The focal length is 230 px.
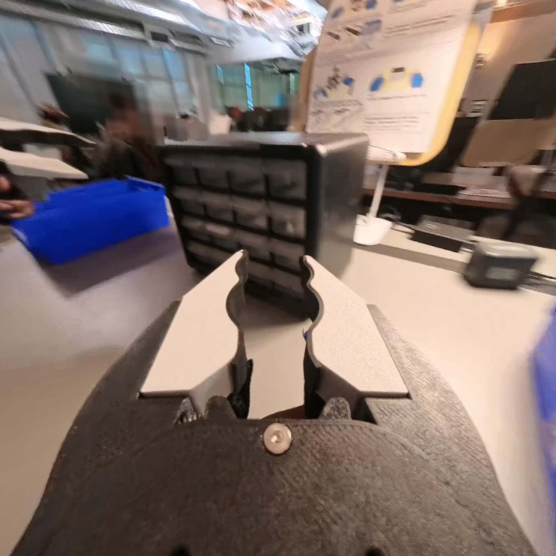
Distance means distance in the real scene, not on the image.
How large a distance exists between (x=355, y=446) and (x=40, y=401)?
1.132 ft

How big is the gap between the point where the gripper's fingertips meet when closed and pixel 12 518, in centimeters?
27.5

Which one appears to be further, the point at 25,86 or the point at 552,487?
the point at 25,86

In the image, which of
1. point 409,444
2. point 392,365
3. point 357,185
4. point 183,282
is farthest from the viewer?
point 183,282

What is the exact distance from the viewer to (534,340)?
28.5 cm

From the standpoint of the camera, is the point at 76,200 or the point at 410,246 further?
the point at 76,200

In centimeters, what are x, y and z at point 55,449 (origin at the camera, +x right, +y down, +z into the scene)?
(-19.9, 15.4, 20.9)

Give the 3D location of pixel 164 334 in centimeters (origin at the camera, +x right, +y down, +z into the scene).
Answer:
(-3.9, 1.9, 7.9)

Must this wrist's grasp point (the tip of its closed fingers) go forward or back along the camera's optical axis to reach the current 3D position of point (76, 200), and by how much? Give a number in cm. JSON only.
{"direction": "forward", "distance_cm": 46.9}

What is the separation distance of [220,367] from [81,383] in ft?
0.969

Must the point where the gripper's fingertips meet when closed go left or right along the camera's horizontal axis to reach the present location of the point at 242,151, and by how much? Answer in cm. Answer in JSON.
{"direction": "left", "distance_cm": 3.7}

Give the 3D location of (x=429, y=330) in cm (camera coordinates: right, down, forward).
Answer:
(19.8, 6.8, 30.5)

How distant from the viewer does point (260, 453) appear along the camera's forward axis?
1.90 inches

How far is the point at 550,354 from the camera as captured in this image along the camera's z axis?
0.222m

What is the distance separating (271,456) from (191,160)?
1.132 feet

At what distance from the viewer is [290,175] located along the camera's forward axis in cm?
24.0

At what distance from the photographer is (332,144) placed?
229 mm

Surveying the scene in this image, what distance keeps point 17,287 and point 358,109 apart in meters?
0.758

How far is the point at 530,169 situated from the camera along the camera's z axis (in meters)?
1.522

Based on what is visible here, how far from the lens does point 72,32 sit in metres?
4.748

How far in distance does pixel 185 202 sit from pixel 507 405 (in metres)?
0.467

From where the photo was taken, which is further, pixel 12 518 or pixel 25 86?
pixel 25 86

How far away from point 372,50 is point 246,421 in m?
0.670

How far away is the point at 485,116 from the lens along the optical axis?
122.5 centimetres

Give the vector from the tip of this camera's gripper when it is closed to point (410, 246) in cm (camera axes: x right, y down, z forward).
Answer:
(28.2, -5.3, 34.2)

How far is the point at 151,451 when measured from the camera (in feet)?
0.157

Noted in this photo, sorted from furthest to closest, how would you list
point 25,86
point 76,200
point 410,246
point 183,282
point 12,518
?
point 25,86, point 76,200, point 410,246, point 183,282, point 12,518
